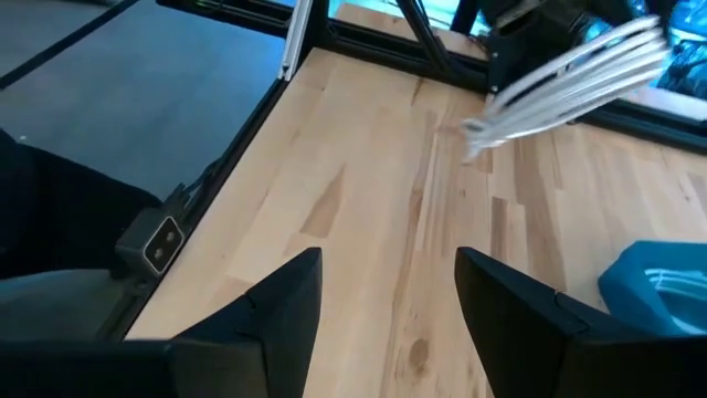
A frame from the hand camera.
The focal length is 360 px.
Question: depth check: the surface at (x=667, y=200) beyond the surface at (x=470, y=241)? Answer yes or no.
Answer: Yes

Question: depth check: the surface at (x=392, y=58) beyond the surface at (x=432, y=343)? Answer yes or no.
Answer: Yes

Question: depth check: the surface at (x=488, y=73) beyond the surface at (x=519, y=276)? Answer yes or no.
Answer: Yes

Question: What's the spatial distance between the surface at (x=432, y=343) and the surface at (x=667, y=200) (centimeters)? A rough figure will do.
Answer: 43

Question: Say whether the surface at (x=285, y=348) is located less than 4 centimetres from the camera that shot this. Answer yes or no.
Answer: No

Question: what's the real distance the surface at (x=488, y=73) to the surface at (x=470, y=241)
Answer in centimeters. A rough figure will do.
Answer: 32

